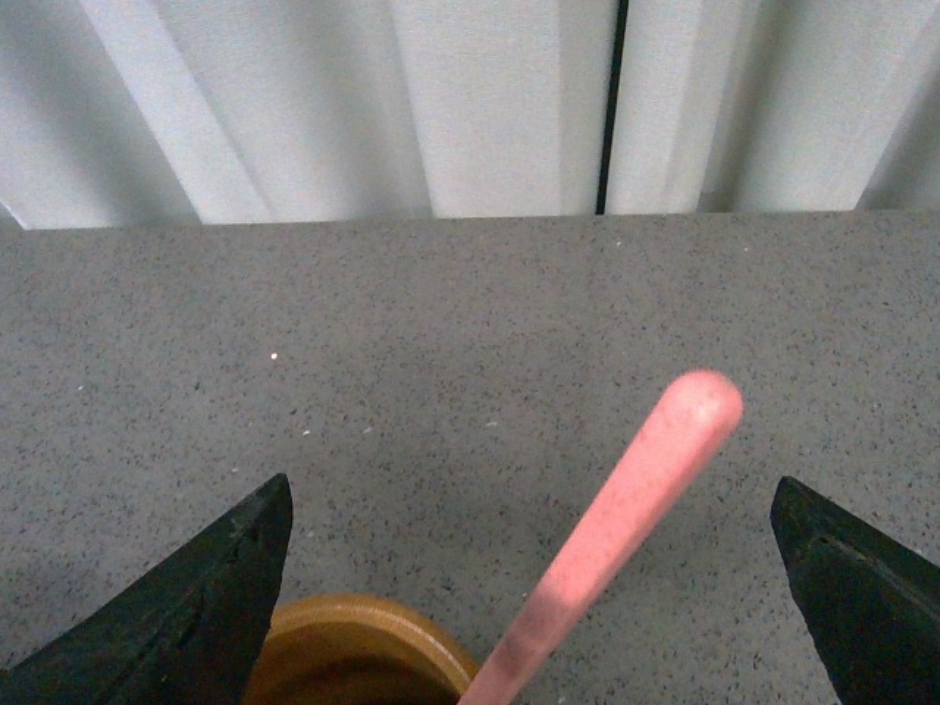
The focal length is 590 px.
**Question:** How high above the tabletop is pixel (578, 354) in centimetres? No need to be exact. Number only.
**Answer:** 0

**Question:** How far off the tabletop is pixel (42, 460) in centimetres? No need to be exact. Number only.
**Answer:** 0

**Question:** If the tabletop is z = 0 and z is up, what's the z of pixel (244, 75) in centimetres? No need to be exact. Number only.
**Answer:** 12

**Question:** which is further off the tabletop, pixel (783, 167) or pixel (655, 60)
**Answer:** pixel (655, 60)

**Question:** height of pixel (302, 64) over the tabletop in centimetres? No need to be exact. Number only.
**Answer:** 11

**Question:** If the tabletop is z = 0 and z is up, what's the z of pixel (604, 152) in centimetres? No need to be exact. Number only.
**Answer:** 4

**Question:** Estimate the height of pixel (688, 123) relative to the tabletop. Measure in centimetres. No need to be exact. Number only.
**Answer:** 7

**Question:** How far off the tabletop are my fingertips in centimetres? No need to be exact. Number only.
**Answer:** 17

